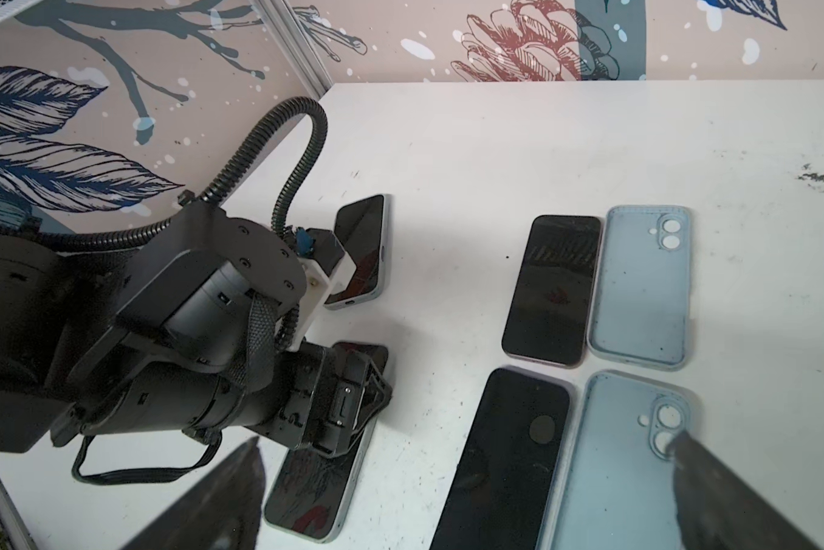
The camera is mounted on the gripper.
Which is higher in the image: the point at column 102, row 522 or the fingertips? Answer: the fingertips
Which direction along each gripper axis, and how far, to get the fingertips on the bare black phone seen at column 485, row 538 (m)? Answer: 0.011 meters right, then 0.215 meters down, then 0.101 meters forward
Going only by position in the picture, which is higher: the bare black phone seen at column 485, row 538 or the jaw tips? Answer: the jaw tips
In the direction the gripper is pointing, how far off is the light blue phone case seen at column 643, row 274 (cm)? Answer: 25.1 centimeters
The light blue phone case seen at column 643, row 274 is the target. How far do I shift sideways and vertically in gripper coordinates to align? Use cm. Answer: 15.5 centimeters right, then 11.1 centimeters down
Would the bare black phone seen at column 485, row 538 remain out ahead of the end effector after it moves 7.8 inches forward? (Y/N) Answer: N
